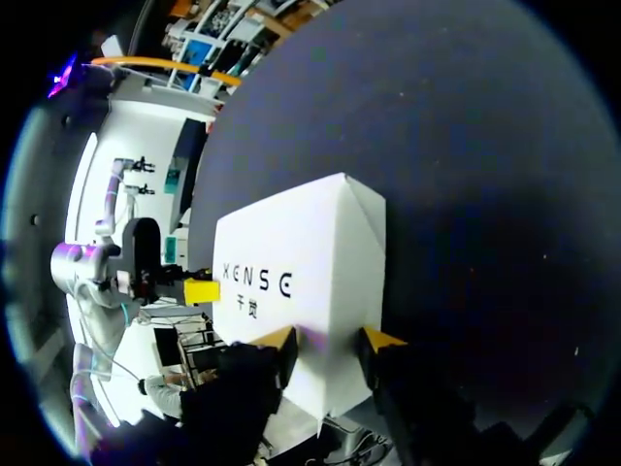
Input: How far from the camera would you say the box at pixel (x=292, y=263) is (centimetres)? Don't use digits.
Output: eleven centimetres
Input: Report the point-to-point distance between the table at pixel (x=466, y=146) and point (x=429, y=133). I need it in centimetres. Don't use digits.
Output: three centimetres
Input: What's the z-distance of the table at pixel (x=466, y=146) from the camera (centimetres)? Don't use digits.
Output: nine centimetres
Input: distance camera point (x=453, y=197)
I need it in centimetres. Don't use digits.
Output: ten centimetres
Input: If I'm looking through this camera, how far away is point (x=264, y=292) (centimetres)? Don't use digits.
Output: thirteen centimetres
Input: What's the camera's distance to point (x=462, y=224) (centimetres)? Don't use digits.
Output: nine centimetres
